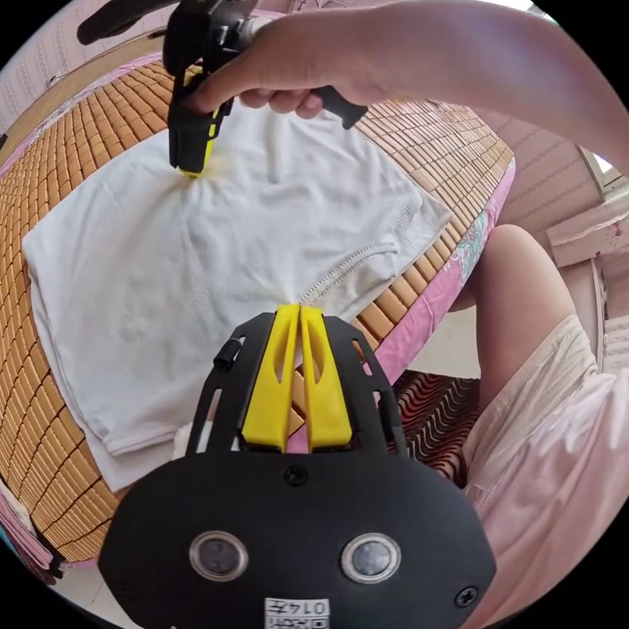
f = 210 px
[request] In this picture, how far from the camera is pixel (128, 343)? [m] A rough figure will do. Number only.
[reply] 0.14
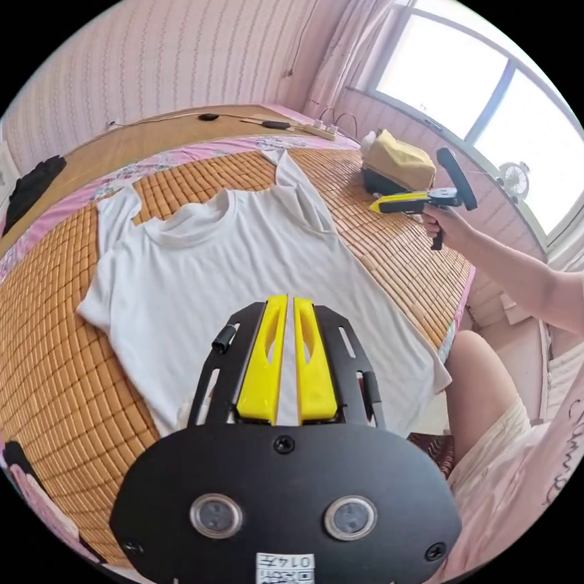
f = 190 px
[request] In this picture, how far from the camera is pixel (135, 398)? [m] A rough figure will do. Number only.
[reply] 0.20
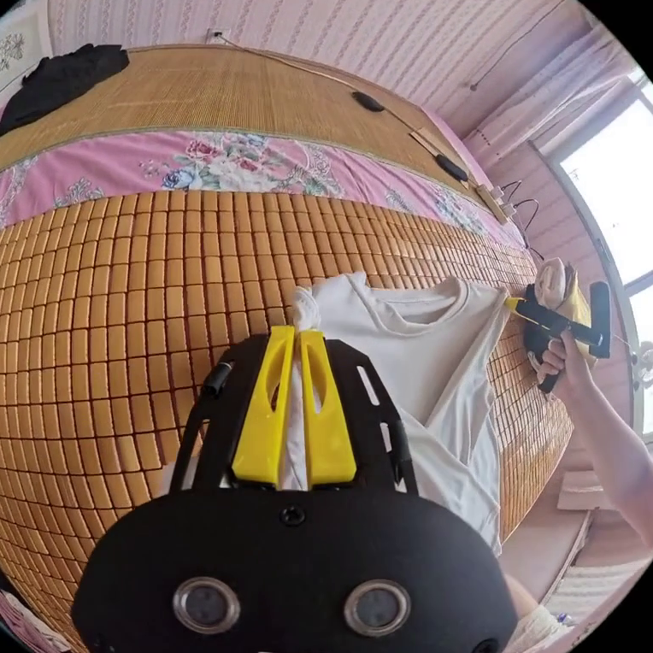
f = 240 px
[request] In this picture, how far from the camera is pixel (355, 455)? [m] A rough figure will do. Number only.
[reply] 0.07
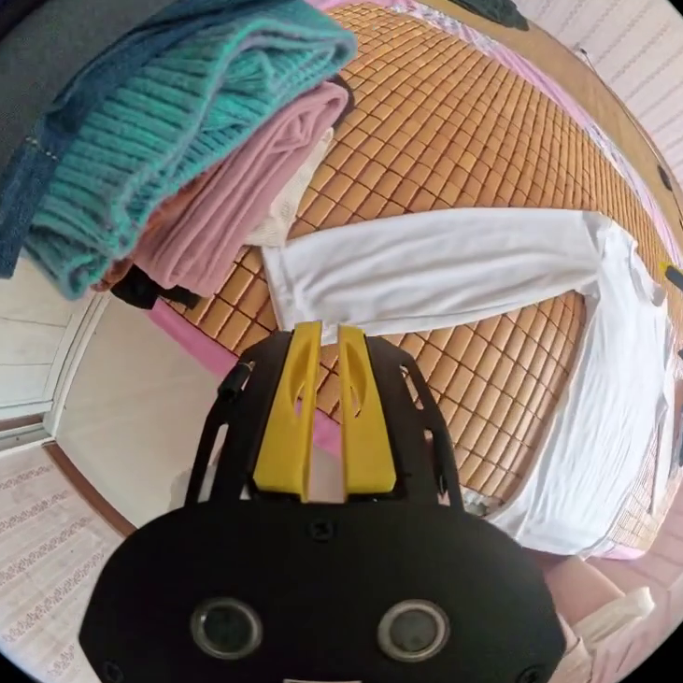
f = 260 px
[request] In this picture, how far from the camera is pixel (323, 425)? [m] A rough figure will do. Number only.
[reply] 0.27
